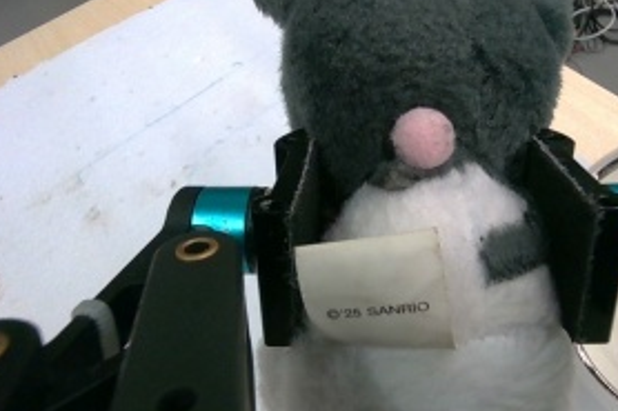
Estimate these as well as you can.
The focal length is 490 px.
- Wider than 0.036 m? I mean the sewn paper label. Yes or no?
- no
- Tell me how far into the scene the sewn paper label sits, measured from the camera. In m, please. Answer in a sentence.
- Along the camera's viewing axis, the sewn paper label is 0.069 m out.
